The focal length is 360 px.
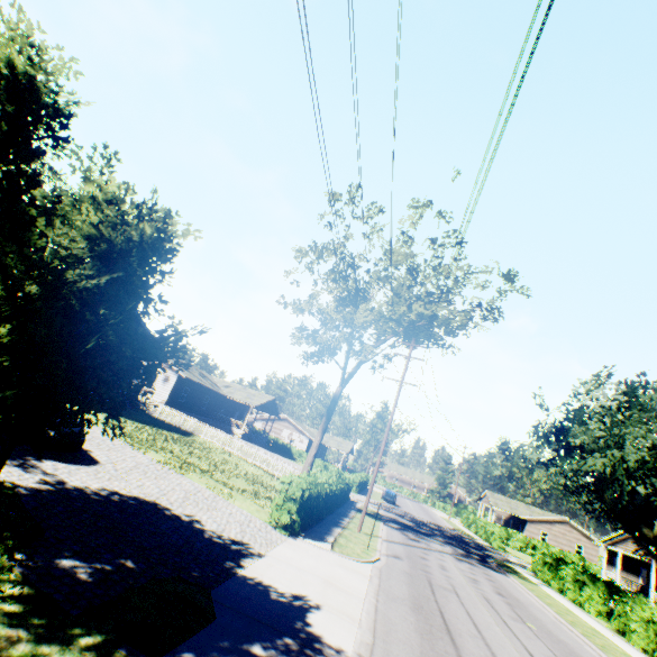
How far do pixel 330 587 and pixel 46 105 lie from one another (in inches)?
532

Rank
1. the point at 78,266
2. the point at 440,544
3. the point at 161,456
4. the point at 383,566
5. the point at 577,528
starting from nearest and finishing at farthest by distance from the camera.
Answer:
1. the point at 78,266
2. the point at 383,566
3. the point at 161,456
4. the point at 440,544
5. the point at 577,528

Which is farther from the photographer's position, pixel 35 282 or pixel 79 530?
pixel 79 530

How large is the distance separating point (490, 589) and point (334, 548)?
9.92m

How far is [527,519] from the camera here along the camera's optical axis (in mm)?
58100

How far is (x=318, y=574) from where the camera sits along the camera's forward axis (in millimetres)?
10926

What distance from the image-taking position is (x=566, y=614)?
60.5 feet

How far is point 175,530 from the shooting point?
32.2 feet

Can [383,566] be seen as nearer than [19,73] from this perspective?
No

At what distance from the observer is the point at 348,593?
34.1 feet

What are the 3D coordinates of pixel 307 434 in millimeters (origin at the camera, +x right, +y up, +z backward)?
(-3541, -17298, -58218)

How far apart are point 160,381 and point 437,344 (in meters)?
28.2

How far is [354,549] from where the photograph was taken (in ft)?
50.9

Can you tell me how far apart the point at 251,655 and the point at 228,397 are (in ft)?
136

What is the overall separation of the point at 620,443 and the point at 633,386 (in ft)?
24.3

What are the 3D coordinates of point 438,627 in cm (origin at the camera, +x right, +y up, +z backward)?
(322, -878, -1045)

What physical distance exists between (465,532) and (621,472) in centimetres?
3355

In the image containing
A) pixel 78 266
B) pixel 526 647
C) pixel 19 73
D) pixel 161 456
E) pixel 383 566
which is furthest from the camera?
pixel 161 456

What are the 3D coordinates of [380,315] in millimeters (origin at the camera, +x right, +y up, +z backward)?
(4563, 1150, -32132)

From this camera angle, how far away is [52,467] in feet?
33.0

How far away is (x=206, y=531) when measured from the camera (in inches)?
422

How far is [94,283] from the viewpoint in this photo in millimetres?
5508

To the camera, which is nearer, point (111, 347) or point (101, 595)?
point (111, 347)
